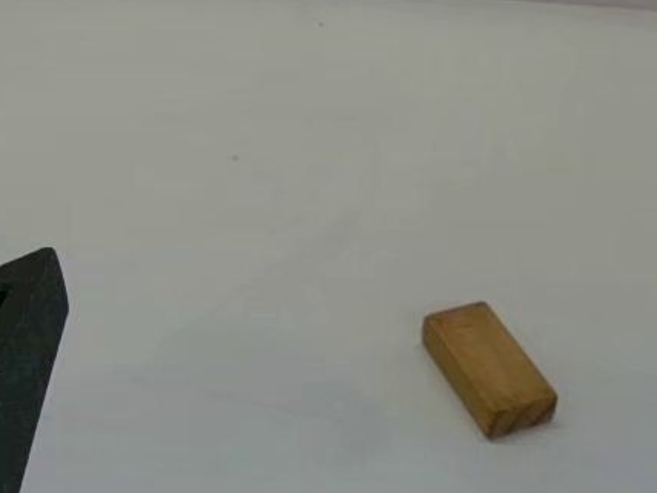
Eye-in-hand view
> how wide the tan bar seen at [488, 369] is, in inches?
1.3 in
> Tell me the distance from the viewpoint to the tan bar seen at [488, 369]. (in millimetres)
369 mm
